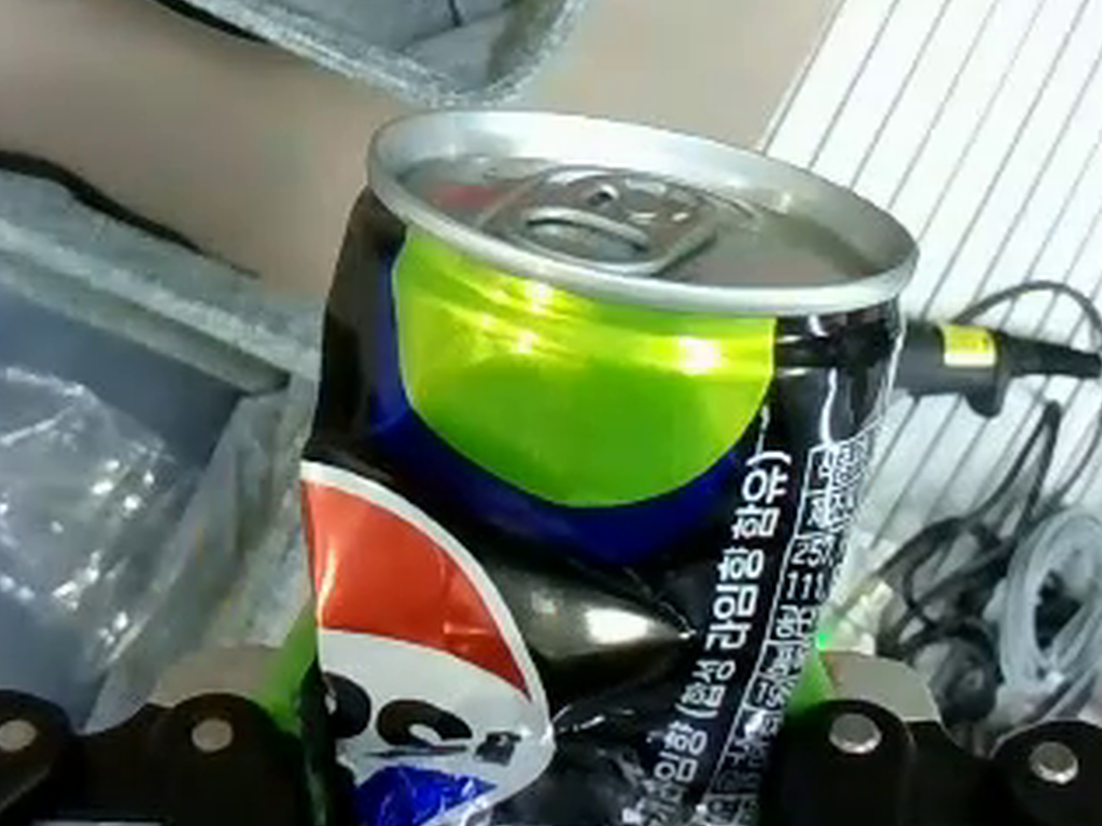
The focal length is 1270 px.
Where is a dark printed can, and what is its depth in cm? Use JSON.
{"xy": [610, 365], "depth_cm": 10.9}
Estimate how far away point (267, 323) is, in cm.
40.5
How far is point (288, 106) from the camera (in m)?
0.453
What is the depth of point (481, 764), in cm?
11.8
